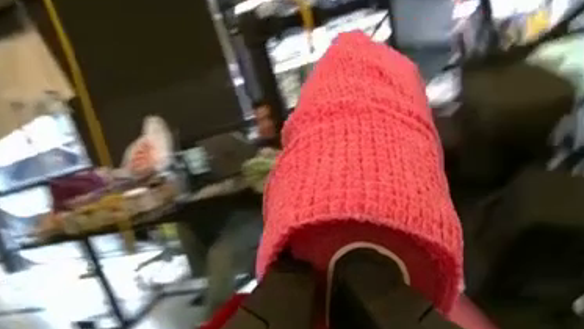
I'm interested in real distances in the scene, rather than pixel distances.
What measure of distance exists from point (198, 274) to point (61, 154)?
1.911 meters

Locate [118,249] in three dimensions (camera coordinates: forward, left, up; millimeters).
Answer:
(3750, 1323, -649)

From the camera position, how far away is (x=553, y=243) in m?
0.262

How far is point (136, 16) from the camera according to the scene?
11.915ft

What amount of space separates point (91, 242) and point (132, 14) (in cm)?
166.4

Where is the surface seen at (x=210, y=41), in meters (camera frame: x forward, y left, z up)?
(3.537, 0.575, 0.855)

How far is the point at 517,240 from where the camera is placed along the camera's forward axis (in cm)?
26.8

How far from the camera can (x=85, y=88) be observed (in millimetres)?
3849

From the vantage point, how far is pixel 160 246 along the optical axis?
12.396 feet

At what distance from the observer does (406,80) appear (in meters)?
0.146

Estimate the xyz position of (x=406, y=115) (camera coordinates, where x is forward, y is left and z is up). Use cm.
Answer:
(13.2, -2.9, 1.2)

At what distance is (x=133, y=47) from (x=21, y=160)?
5.074 ft

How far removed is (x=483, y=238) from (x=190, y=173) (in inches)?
104.29

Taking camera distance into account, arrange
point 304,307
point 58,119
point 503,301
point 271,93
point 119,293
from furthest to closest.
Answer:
1. point 58,119
2. point 119,293
3. point 271,93
4. point 503,301
5. point 304,307

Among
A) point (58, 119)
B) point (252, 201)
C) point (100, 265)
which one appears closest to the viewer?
point (252, 201)

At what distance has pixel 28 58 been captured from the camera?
13.071 feet

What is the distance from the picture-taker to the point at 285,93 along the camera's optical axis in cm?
118.7

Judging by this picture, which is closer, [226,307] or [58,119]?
[226,307]

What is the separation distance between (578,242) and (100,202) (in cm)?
251.7

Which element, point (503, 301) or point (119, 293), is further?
point (119, 293)

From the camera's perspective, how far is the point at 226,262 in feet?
8.650

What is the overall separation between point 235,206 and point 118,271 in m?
1.893

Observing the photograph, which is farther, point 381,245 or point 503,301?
point 503,301
